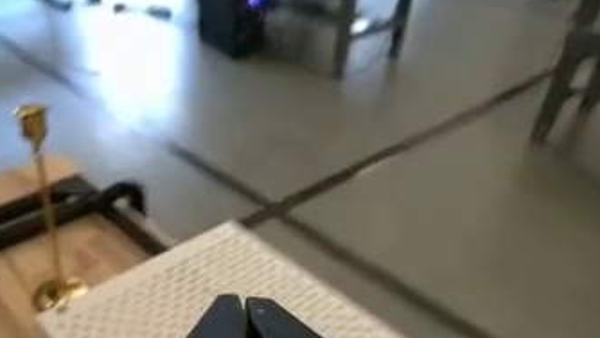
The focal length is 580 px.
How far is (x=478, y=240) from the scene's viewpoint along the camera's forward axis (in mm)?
2279

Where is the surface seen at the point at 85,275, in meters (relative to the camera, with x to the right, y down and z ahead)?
(-0.266, 0.132, 0.685)

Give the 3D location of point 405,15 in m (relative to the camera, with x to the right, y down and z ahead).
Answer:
(0.618, -0.929, 3.838)

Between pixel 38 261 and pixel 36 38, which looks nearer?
pixel 38 261

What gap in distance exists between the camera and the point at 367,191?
2.51m

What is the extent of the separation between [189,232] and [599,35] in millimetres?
1910

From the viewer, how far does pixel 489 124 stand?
3.16 m

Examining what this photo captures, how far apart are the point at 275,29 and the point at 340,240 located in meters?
2.12

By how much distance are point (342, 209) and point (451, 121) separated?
1.08m

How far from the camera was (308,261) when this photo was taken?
2.07 m

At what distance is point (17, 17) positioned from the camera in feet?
13.92

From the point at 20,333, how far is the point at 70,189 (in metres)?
0.27

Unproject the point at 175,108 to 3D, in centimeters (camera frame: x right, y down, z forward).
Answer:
(-66.5, -31.8, 307.4)

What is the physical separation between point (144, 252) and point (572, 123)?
9.710 feet

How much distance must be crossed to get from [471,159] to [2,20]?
3413 mm

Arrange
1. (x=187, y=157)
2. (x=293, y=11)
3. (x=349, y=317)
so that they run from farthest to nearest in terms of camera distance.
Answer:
1. (x=293, y=11)
2. (x=187, y=157)
3. (x=349, y=317)

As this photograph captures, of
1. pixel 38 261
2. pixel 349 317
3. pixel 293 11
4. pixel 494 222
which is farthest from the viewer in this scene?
pixel 293 11

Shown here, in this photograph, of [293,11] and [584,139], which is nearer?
[584,139]

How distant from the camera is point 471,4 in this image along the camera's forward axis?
500.6 cm

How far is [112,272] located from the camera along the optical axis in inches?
27.46

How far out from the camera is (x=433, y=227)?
2.33m

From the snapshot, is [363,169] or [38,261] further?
[363,169]

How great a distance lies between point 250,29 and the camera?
373.3cm
